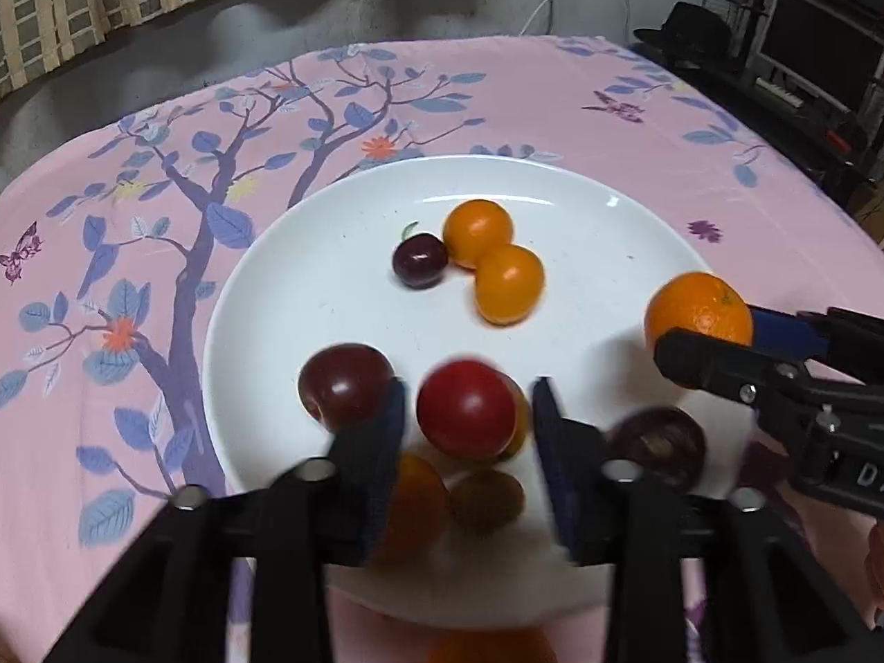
Taking error as where the robot ended minus where it should be, in image x increasing rightward: if it should be at the dark red plum but ended at the mandarin at (698, 315), is the error positive or negative?
Answer:
positive
If the arm picks up the mandarin at (698, 315) and sets it down on the dark red plum, is its sideways motion in the image rightward?
Answer:
no
If the robot turned its wrist camera as little as possible so that the white plate at (612, 239) just slipped out of view, would it turn left or right?
Answer:
left
Relative to the small red tomato at (466, 409), does the dark cherry at (419, 261) belong to the foreground or the background of the shot?
Answer:
the background
